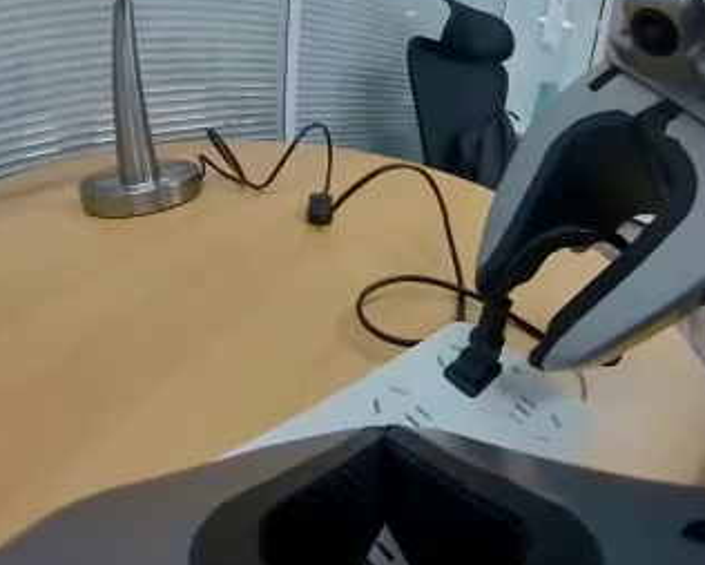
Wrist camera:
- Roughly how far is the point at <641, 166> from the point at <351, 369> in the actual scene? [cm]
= 15.9
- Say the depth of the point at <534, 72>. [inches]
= 63.0
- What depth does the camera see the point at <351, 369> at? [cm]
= 17.1
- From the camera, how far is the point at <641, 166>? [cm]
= 9.6
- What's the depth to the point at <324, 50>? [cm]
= 80.2
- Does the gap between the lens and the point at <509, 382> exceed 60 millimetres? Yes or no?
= Yes
